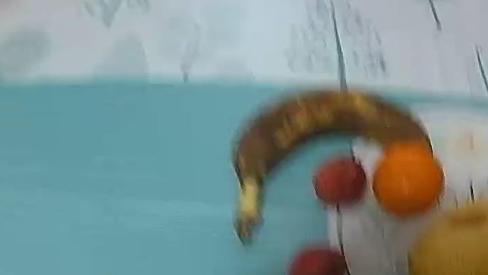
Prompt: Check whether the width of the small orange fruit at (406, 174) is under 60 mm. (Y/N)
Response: Y

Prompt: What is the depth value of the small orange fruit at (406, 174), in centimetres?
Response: approximately 24.8 cm

